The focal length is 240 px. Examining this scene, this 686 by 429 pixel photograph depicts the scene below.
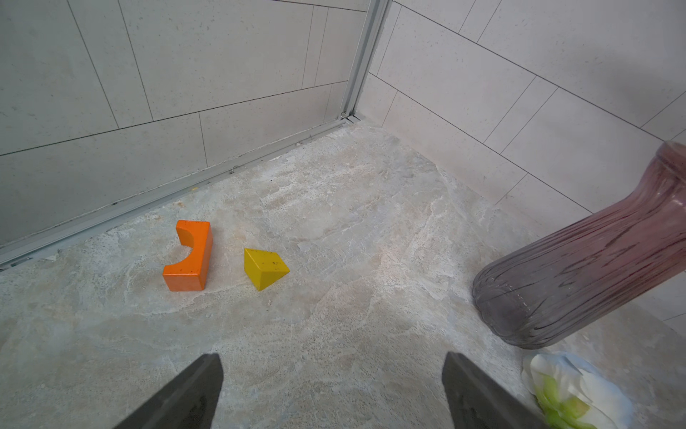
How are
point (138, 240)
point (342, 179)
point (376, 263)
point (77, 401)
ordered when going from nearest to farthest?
point (77, 401)
point (138, 240)
point (376, 263)
point (342, 179)

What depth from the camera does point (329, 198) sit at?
14.20 inches

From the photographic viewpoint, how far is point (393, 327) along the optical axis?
0.266m

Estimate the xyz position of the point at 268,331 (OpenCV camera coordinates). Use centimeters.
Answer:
(-6.2, 9.5, 22.9)

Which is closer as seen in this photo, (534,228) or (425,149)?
(534,228)

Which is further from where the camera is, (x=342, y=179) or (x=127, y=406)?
(x=342, y=179)

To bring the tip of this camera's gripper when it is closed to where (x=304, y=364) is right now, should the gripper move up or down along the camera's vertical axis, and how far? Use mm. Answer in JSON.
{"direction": "down", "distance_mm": 70}

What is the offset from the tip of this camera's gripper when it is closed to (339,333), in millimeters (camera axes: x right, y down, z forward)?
(6, 54, 151)

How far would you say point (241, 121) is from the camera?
38.8 centimetres

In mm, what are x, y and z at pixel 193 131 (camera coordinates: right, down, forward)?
(-196, -122, 336)

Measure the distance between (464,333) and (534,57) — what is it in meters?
0.446

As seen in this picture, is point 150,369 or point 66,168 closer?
point 150,369

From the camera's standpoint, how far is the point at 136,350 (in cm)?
19.3

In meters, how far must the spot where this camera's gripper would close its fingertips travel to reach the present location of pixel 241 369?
0.149

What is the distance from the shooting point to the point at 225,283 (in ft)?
0.802

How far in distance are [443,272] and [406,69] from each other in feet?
1.373

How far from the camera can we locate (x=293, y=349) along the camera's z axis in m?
0.225

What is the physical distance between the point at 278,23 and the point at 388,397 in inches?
17.55

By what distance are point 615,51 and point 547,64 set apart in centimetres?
7.5

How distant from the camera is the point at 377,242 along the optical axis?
13.16 inches

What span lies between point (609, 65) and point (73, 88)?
2.233ft

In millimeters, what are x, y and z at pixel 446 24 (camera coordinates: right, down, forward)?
(213, -350, 450)

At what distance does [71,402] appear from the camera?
166 millimetres

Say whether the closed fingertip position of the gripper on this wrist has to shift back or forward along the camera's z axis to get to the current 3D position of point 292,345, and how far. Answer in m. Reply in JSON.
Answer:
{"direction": "forward", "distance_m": 0.131}

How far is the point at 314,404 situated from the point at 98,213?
0.302 m

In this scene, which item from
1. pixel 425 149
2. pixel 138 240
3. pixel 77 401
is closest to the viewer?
pixel 77 401

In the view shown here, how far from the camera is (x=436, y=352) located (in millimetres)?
262
